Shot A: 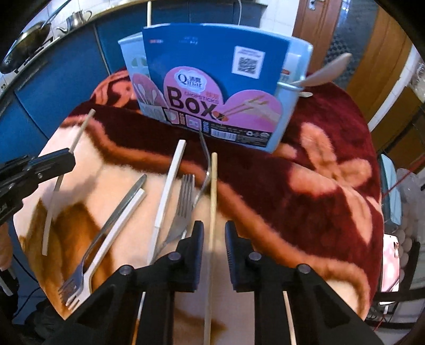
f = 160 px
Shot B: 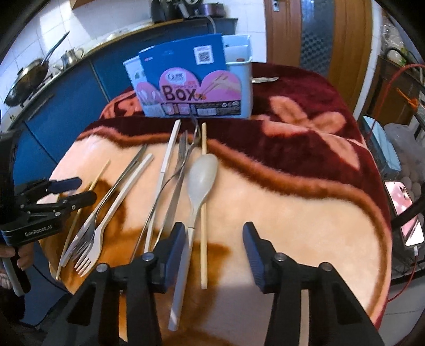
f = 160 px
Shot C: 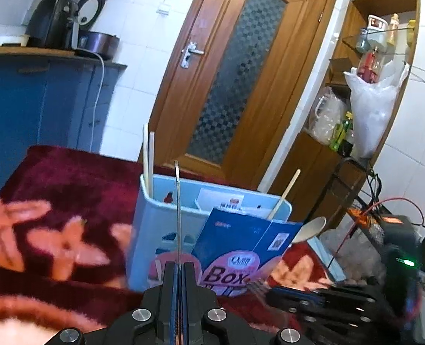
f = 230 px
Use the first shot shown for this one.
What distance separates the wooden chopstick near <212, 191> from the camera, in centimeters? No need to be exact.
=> Close to 14 centimetres.
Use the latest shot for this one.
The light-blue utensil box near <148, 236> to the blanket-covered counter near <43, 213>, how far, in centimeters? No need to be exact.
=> 17 centimetres or so.
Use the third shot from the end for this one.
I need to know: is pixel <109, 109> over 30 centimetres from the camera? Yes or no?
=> no
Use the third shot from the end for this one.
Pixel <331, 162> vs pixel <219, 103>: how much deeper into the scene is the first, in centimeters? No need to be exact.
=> Depth difference is 5 centimetres.
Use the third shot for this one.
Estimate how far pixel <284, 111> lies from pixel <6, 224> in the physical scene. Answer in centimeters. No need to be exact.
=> I'd say 156 centimetres.
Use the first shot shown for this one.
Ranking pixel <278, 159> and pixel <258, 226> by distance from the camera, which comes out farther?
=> My answer is pixel <278, 159>.
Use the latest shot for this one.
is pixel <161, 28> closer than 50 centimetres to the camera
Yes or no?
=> no
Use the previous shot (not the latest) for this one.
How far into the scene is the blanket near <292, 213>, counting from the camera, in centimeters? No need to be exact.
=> Approximately 13 centimetres.
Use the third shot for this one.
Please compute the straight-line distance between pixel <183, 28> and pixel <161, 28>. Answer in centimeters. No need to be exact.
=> Close to 14 centimetres.
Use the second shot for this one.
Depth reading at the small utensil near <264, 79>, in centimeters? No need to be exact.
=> The depth is 29 centimetres.
